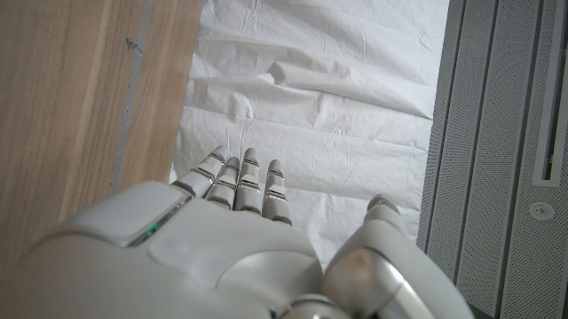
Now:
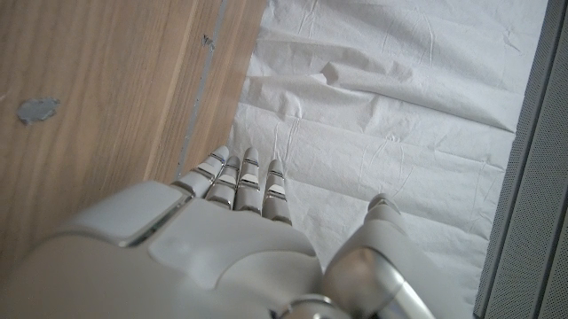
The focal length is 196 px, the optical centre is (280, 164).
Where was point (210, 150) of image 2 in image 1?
[153, 161]
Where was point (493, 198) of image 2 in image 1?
[420, 176]
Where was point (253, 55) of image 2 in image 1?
[195, 55]
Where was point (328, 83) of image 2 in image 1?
[276, 83]
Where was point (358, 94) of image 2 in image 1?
[304, 92]
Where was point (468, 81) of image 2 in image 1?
[395, 77]
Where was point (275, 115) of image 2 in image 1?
[225, 117]
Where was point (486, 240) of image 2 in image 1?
[418, 212]
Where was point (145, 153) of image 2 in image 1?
[59, 181]
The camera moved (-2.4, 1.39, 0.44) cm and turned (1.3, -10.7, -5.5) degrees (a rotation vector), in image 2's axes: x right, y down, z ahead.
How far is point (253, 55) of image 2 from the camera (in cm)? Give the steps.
Same point in image 1: (195, 55)
Lens distortion: small, but non-square pixels can throw off triangulation
Depth by eye ≈ 58.9 cm
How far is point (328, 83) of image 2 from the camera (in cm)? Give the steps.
Same point in image 1: (276, 83)
Lens distortion: small, but non-square pixels can throw off triangulation
Depth by eye ≈ 58.4 cm
